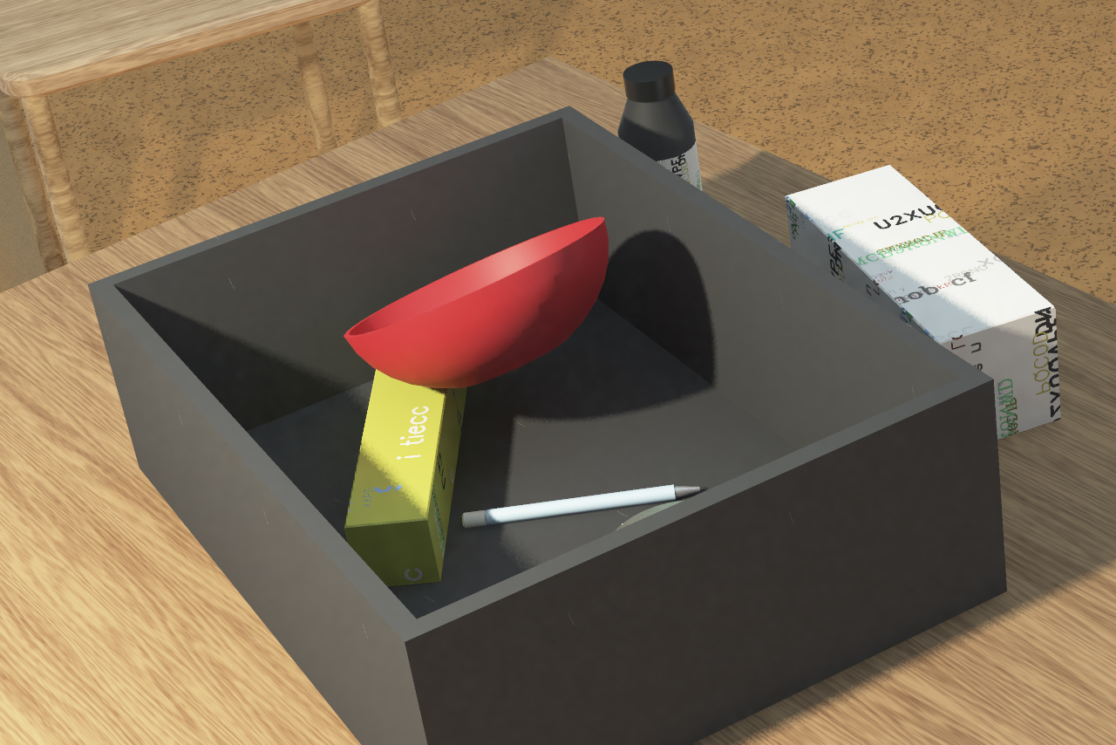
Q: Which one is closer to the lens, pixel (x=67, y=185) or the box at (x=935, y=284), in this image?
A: The box at (x=935, y=284).
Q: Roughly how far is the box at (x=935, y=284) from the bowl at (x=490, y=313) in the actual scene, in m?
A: Roughly 0.24 meters.
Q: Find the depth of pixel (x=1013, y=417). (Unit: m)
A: Roughly 1.27 meters.
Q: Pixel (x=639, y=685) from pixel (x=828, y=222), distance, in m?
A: Roughly 0.38 meters.
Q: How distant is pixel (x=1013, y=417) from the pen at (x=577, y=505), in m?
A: Roughly 0.23 meters.
